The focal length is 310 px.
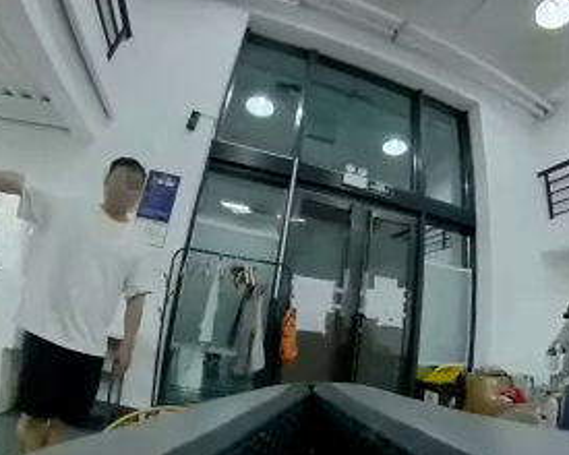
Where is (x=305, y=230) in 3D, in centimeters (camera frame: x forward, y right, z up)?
(327.1, 21.5, -3.3)

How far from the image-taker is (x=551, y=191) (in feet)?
12.62

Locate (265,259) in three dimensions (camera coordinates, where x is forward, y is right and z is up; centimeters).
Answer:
(309.4, -18.8, -32.0)

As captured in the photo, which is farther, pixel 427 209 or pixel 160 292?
pixel 427 209

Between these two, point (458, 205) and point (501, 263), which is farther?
point (458, 205)

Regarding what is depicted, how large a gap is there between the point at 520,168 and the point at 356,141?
8.818 ft

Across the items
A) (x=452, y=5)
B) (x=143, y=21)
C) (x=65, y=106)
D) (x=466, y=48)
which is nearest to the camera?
(x=65, y=106)

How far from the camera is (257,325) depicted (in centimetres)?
233.1

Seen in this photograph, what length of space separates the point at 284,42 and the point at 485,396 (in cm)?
487.2

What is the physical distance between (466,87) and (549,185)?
6.601 feet

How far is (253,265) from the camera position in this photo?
9.301ft

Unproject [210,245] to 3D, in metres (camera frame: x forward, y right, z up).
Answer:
(3.003, -0.725, -0.170)

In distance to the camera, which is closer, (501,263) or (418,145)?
(501,263)

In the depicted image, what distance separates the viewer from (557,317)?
352.8 cm

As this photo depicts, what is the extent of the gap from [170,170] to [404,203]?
2.61 m

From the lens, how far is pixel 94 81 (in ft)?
7.38

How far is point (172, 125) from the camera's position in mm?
2880

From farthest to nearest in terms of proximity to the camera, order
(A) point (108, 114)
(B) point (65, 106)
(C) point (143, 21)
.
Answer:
(C) point (143, 21) → (A) point (108, 114) → (B) point (65, 106)

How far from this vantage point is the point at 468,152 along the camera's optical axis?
163.94 inches

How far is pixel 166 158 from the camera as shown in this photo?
2.78 metres

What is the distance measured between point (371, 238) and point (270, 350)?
1.64m

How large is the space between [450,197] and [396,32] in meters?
2.38

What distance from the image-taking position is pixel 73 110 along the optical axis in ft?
7.19
